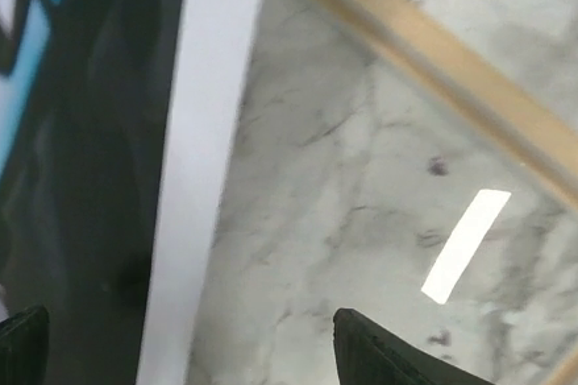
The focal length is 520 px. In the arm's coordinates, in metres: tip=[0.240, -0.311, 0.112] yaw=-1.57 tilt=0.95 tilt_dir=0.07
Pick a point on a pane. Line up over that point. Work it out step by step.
Pane: pixel (354, 182)
Going straight down, the gripper lands at: (216, 310)
Error right in the picture ≈ 0.065 m
Error up in the picture ≈ 0.060 m
Picture right, in the arm's axes = (cos(yaw), sin(yaw)) = (cos(-1.57), sin(-1.57)) = (0.001, -1.000)
Picture up, in the arm's axes = (-sin(yaw), cos(yaw)) = (1.000, 0.001)
Move = error right · picture right + error up · picture up = 0.065 · (0.001, -1.000) + 0.060 · (1.000, 0.001) = (0.060, -0.065) m
New position = tip + move = (0.240, -0.311) + (0.060, -0.065) = (0.300, -0.376) m
Length of the move = √(0.060² + (-0.065)²) = 0.088 m
Already lined up (within 0.02 m)? 0.088 ≥ 0.02, so no
